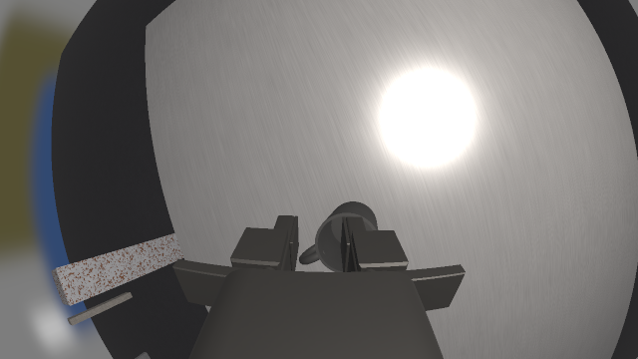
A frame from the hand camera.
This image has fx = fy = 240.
Which of these is closer to the viewer: point (385, 32) or point (170, 250)? Reply in plain English. It looks like point (385, 32) is nearer.
Which of these is closer to the viewer: point (149, 180) or point (494, 223)? Reply in plain English. It looks like point (494, 223) is nearer.
So how far away from us is the mug at (332, 236) in this picture, in centimetres? Reply in plain English. Roughly 30.7 cm.
Point (555, 83) is how far from the camera, in centimetres? Reply in plain English. It's 23.1 cm away.
What's the straight distance from the mug at (332, 236) over to point (385, 32), in centimetres? Reply in plain English. They're about 30.7 cm apart.
camera to point (514, 149) distance pls
[centimetres] Reply in plain English. Somewhere near 26.0 cm.
